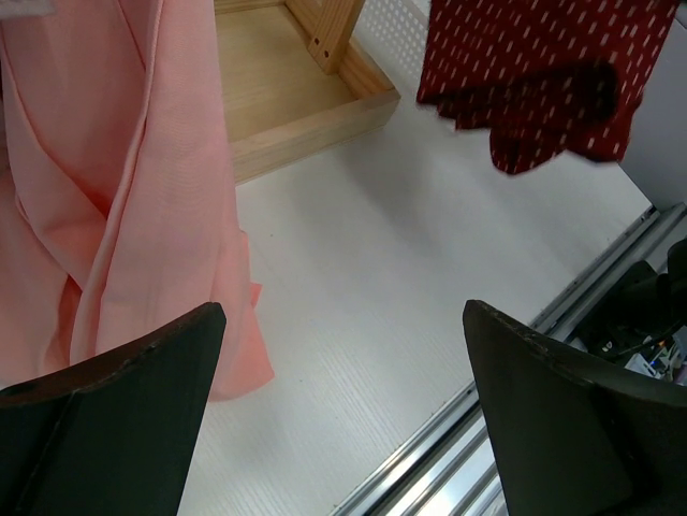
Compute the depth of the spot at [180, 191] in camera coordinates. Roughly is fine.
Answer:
Close to 179 mm.
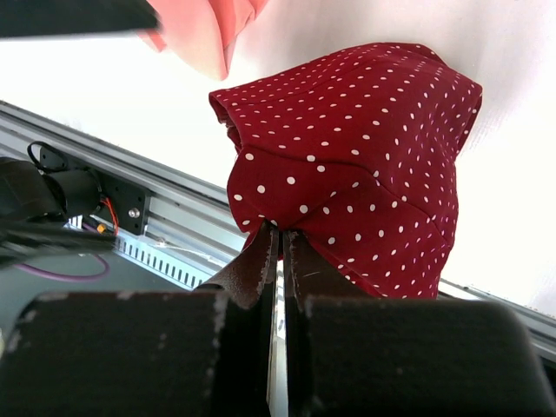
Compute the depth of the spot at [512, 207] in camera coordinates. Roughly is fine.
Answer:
Close to 321 mm.
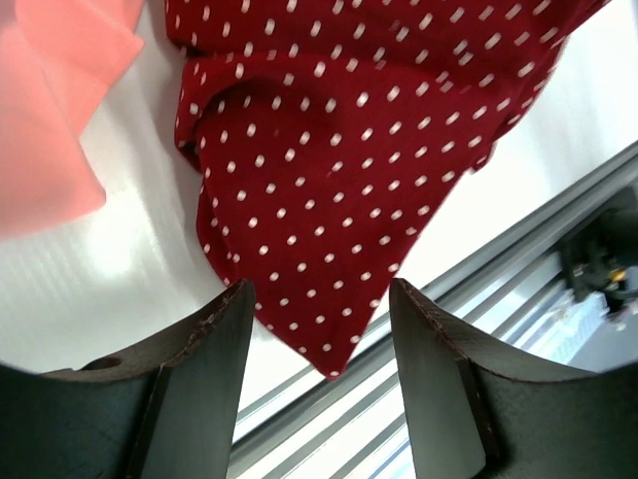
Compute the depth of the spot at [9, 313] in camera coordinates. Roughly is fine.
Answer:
Close to 163 mm.
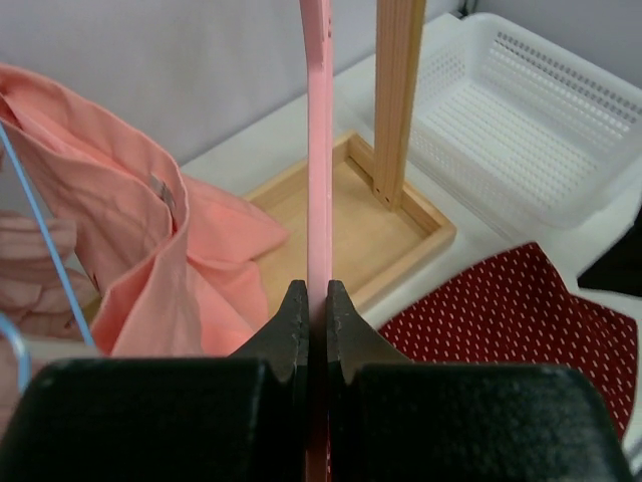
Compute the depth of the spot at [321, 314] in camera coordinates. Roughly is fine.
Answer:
Close to 113 mm.
